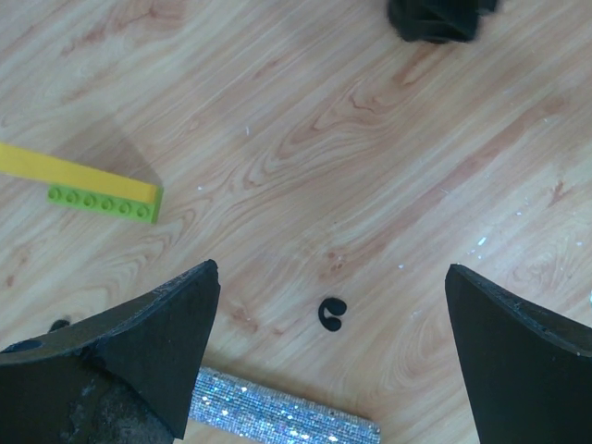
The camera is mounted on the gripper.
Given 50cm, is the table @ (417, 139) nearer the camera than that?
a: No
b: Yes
b
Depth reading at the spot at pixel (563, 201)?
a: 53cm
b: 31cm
b
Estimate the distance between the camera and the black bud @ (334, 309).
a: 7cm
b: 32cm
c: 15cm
b
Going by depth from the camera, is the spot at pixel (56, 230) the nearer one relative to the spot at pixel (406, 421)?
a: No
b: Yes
a
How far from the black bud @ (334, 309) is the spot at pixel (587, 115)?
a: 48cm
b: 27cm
b
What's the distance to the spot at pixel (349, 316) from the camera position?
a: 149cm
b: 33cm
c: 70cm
b
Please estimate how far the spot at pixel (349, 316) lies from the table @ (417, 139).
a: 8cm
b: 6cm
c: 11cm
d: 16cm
d
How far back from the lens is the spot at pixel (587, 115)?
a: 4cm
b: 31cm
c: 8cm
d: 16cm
b
